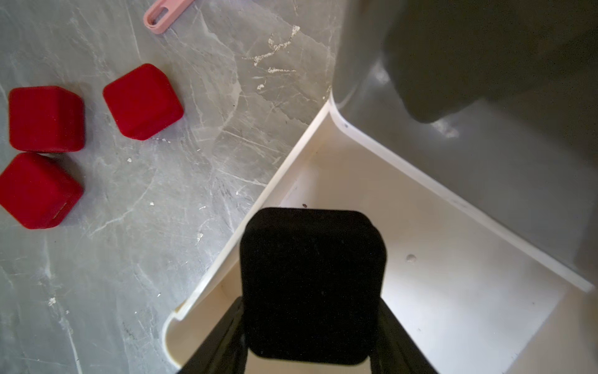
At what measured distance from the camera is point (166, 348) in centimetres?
9.2

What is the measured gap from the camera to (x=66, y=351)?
0.740 feet

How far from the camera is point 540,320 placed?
0.140m

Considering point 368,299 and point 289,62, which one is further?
point 289,62

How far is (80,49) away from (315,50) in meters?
0.260

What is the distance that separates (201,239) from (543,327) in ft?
0.934

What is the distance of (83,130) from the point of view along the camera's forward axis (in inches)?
9.01

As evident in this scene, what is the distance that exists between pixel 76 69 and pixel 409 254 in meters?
0.372

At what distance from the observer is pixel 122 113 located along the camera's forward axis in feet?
0.682

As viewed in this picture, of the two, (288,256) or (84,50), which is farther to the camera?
(84,50)

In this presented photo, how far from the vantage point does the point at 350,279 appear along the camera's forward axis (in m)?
0.071

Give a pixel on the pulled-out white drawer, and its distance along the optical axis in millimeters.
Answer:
(437, 242), 142 millimeters

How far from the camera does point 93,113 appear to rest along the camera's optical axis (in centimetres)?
23.1

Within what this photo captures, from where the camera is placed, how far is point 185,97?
0.229m

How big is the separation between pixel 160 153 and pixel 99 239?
10.9 cm

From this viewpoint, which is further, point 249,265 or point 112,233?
point 112,233

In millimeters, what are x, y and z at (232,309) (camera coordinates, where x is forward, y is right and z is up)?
(78, -27, -42)

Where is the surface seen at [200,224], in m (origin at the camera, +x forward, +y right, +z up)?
(0.226, -0.113, -0.037)
